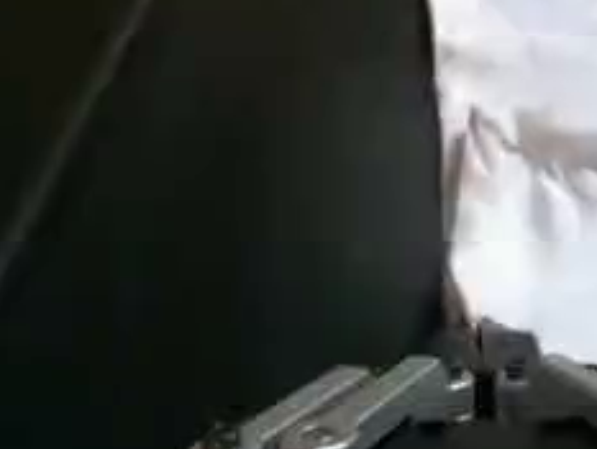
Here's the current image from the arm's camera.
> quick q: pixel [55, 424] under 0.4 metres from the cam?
Yes
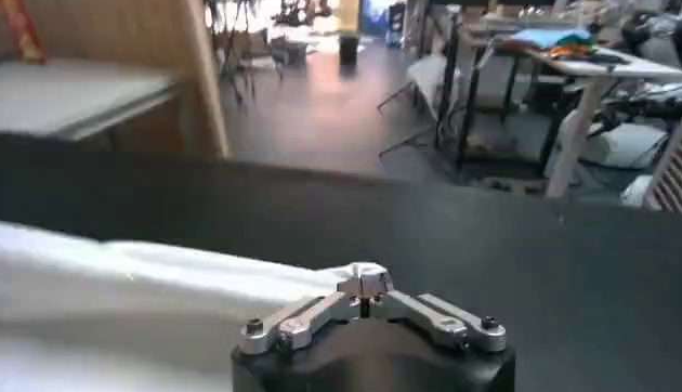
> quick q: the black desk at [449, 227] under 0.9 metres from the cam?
Yes
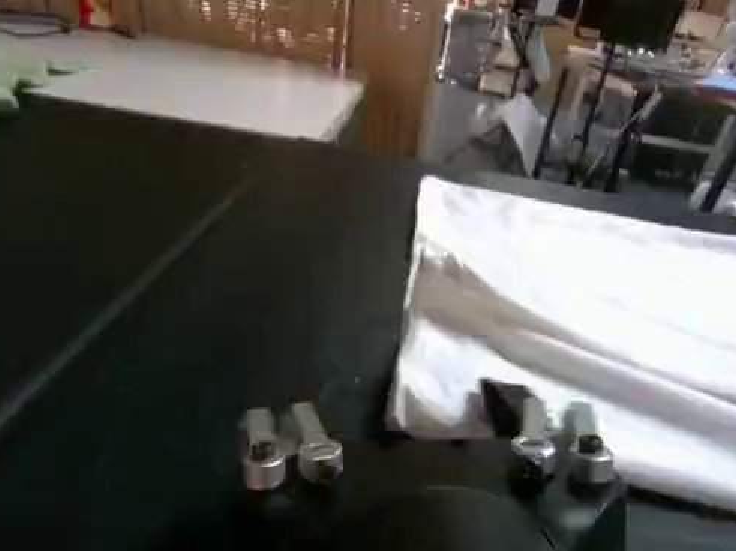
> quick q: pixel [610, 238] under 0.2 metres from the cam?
No
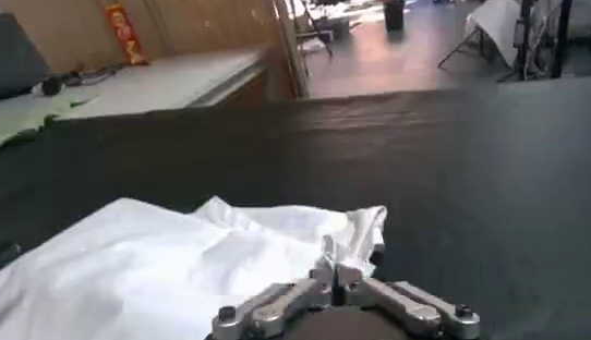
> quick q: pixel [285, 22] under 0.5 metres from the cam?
No
